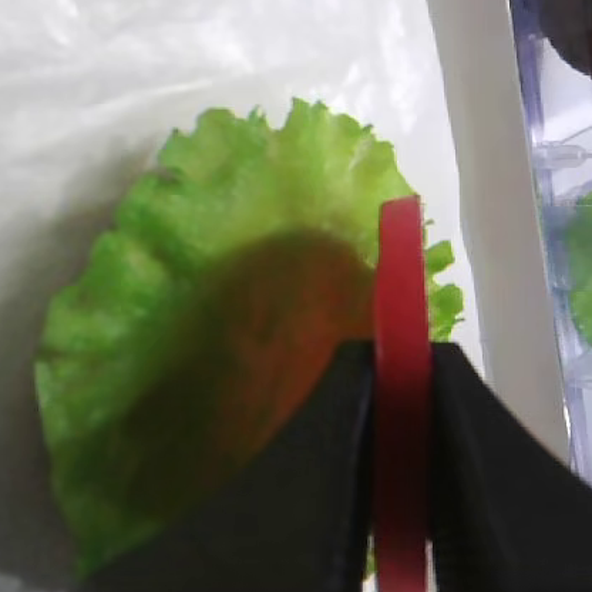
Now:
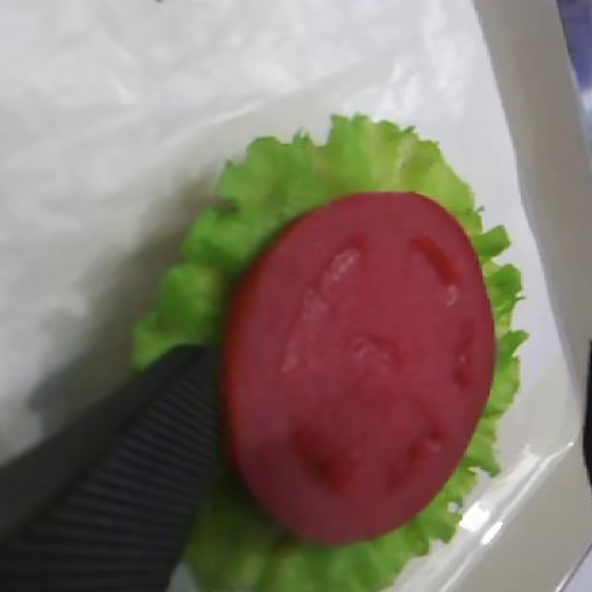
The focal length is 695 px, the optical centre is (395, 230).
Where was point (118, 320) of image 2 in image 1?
[25, 297]
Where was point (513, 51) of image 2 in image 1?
[466, 74]
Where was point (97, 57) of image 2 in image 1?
[37, 0]
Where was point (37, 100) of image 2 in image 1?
out of view
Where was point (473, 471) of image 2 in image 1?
hidden
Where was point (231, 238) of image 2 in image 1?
[170, 210]
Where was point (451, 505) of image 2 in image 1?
hidden
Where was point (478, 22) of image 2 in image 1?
[435, 40]
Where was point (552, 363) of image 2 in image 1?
hidden
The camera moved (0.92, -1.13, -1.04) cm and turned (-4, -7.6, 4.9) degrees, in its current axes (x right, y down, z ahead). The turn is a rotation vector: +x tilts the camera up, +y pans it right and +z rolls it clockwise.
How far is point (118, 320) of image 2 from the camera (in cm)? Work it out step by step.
In image 1: (25, 297)
Lens distortion: small
Without the rotation = (25, 297) rotated by (4, 7.6, -4.9) degrees = (142, 271)
Shift in y = 271 − 320 = -49 px
Pixels from centre = 271 − 230 = 41 px
Depth = (focal length × move down − pixels from centre × move ahead) / shift = (695 × (-1.13) − 41 × (-1.04)) / (-49) = (-785.35 − (-42.64)) / (-49) = -742.71 / (-49) = 15.2 cm
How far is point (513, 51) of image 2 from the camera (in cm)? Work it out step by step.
In image 1: (466, 74)
Lens distortion: small
Without the rotation = (466, 74) rotated by (4, 7.6, -4.9) degrees = (547, 8)
Shift in y = 8 − 51 = -43 px
Pixels from centre = 8 − 230 = -222 px
Depth = (focal length × move down − pixels from centre × move ahead) / shift = (695 × (-1.13) − (-222) × (-1.04)) / (-43) = (-785.35 − 230.88) / (-43) = -1016.23 / (-43) = 23.6 cm
